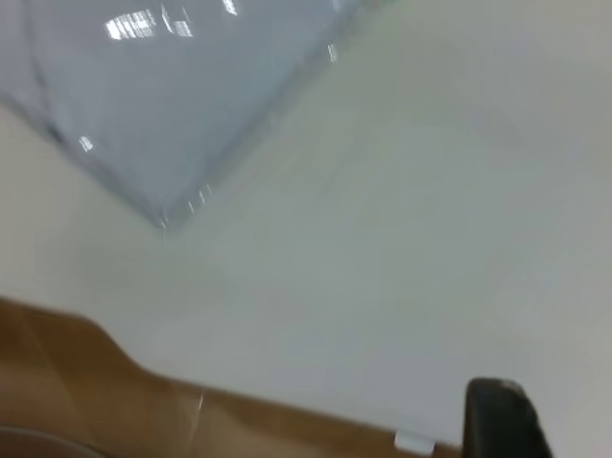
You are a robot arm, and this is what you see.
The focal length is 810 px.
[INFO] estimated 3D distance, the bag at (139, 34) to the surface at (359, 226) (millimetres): 197
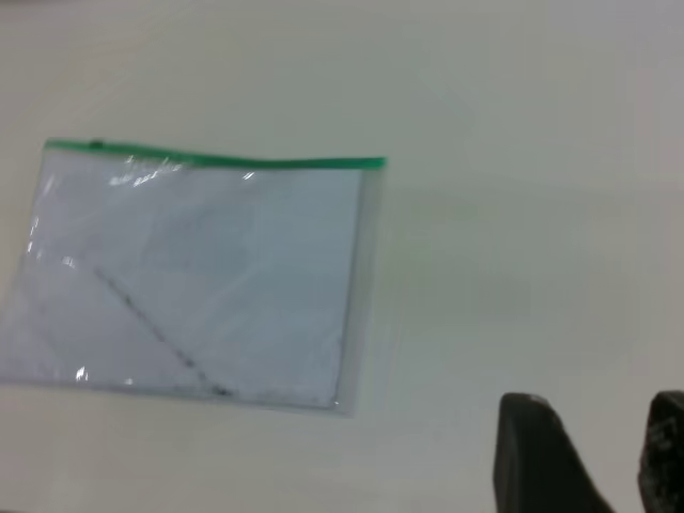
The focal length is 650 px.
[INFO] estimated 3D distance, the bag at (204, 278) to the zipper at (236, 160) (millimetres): 108
